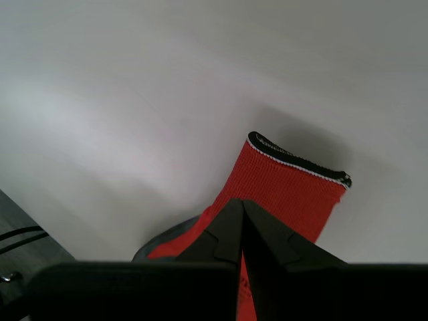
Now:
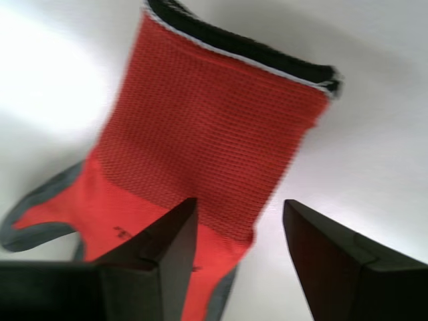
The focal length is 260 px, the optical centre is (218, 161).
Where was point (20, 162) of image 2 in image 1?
[149, 216]
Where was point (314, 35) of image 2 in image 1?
[333, 152]
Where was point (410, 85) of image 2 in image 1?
[393, 181]
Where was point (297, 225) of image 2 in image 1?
on the gripper
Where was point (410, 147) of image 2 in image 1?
[401, 217]
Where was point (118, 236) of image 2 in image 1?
hidden
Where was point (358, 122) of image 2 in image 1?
[365, 200]
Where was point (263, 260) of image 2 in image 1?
hidden
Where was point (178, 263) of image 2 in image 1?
on the gripper
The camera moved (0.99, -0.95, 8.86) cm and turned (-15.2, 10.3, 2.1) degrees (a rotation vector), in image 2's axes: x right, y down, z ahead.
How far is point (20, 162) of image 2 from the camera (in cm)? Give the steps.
Match in image 1: (149, 216)
Lens distortion: small
With the camera's turn undone = (149, 216) rotated by (15.2, -10.3, -2.1) degrees = (99, 151)
Disparity in x = 99 - 20 = 79 px
Pixels from centre = 99 - 218 = -119 px
Depth = (focal length · move right - pixels from centre · move ahead) / disparity = (260 · 0.99 - (-119) · 8.86) / 79 = (257.4 - (-1054.34)) / 79 = 1311.74 / 79 = 16.6 cm
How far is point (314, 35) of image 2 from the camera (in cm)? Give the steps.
Match in image 1: (333, 152)
Lens distortion: small
With the camera's turn undone = (333, 152) rotated by (15.2, -10.3, -2.1) degrees = (283, 80)
Disparity in y = 80 - 35 = 45 px
Pixels from centre = 80 - 161 = -81 px
Depth = (focal length · move down - pixels from centre · move ahead) / disparity = (260 · (-0.95) - (-81) · 8.86) / 45 = (-247 - (-717.66)) / 45 = 470.66 / 45 = 10.5 cm
